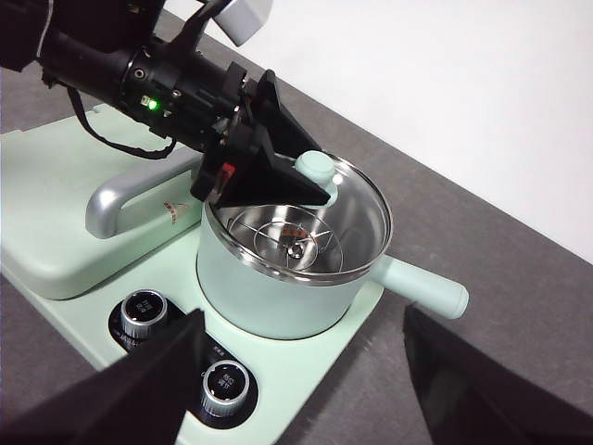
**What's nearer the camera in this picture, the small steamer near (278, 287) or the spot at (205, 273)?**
small steamer near (278, 287)

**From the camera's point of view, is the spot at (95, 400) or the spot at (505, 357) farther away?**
spot at (505, 357)

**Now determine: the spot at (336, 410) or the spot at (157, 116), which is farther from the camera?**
spot at (336, 410)

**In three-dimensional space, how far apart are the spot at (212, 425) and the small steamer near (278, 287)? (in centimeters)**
10

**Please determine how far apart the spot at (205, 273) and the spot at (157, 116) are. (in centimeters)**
14

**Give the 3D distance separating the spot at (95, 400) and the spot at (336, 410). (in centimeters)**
34

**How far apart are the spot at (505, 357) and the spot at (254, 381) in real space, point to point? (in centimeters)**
31

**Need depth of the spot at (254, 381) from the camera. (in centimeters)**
32

